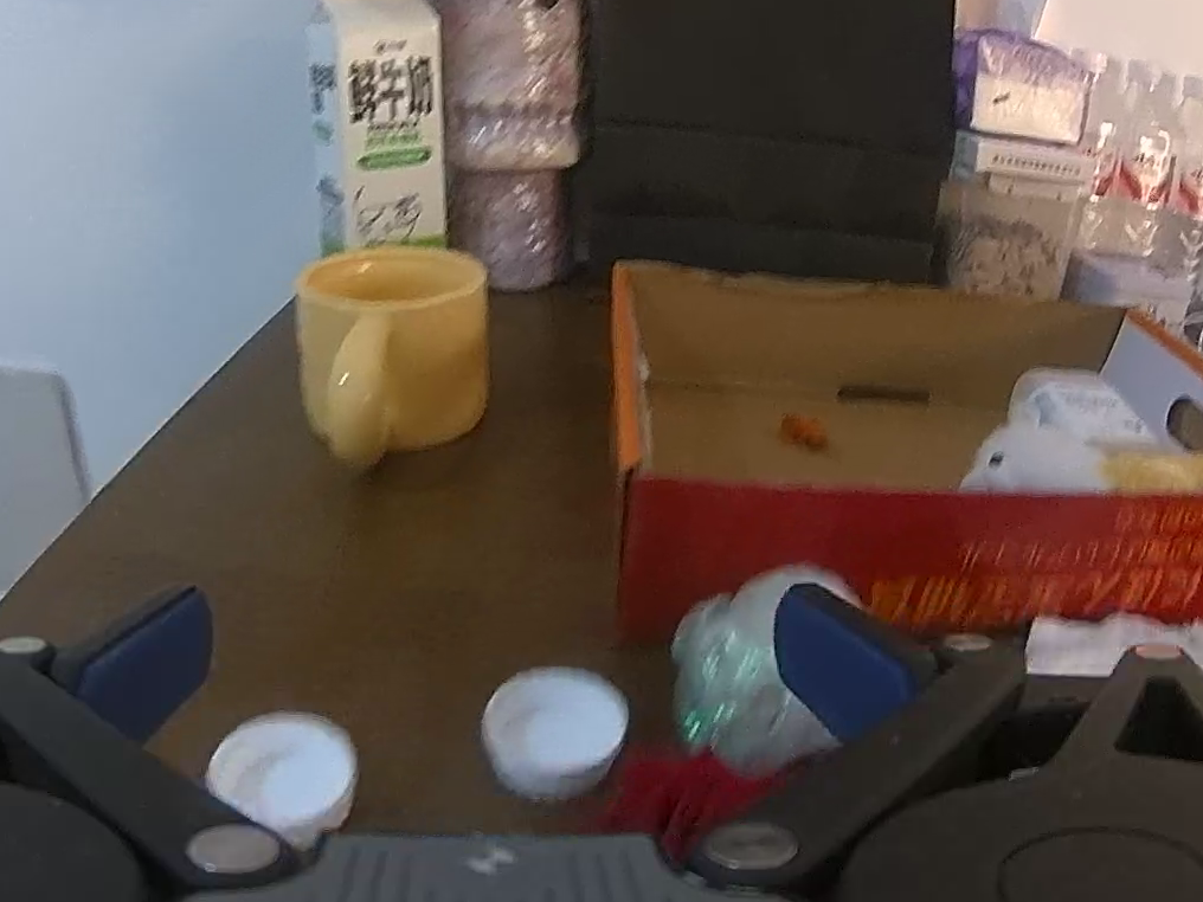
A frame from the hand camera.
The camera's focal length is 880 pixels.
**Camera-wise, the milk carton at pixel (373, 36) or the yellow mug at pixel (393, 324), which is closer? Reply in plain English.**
When the milk carton at pixel (373, 36) and the yellow mug at pixel (393, 324) are compared by distance to the camera, the closer is the yellow mug.

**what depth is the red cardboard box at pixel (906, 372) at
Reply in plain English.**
The red cardboard box at pixel (906, 372) has a depth from the camera of 18.8 inches.

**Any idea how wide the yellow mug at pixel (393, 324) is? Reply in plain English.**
The true width of the yellow mug at pixel (393, 324) is 3.6 inches.

